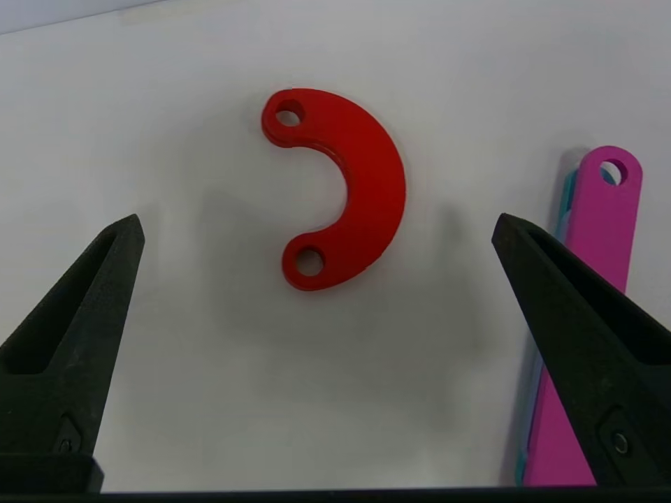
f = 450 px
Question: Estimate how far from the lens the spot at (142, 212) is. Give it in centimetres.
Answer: About 14.9 cm

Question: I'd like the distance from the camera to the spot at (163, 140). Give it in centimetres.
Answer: About 15.5 cm

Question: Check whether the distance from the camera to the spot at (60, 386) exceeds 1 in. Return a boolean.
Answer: True

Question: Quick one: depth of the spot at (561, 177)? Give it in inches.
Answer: About 6.8 in

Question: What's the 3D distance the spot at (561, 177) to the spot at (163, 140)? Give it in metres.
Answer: About 0.144 m

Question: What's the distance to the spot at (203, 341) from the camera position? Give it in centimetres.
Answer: About 14.4 cm

